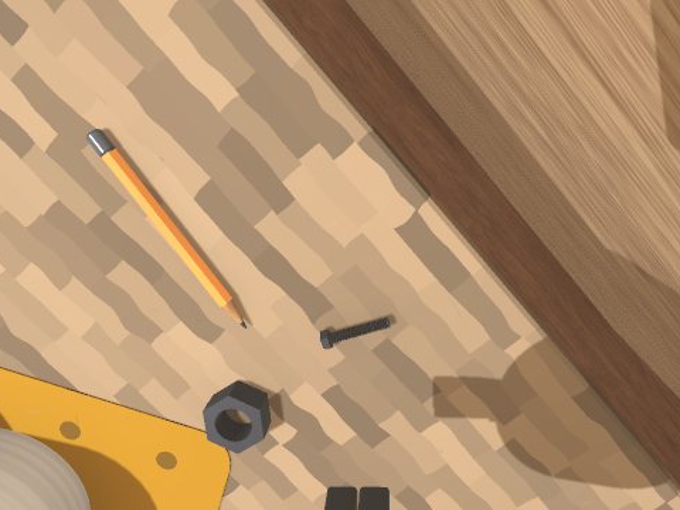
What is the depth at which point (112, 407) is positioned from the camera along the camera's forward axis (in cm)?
24.6

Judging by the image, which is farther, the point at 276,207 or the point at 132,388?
the point at 132,388

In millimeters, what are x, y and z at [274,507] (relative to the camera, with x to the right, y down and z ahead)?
(-32, 125, 254)

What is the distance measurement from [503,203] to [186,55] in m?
1.02

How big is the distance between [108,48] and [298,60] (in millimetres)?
73

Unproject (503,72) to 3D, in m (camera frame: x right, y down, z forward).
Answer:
(0.080, -0.089, 0.244)

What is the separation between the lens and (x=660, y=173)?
152mm

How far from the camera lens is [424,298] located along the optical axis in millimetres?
214

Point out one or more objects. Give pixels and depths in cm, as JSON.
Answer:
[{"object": "pencil", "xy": [162, 221], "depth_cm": 21.1}, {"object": "bolt", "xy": [352, 332], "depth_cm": 21.6}, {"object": "nut", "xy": [231, 428], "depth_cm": 23.6}]

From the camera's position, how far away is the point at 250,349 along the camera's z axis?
0.755ft

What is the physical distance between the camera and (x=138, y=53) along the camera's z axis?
19.9 cm

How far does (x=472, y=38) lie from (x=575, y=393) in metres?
0.18

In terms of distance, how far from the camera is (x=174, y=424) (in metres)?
0.24

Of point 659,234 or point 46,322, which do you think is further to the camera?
point 46,322

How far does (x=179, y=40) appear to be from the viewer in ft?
0.64

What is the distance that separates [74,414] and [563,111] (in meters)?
0.26

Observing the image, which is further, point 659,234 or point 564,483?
point 564,483

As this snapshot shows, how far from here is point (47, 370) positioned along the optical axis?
0.24 meters
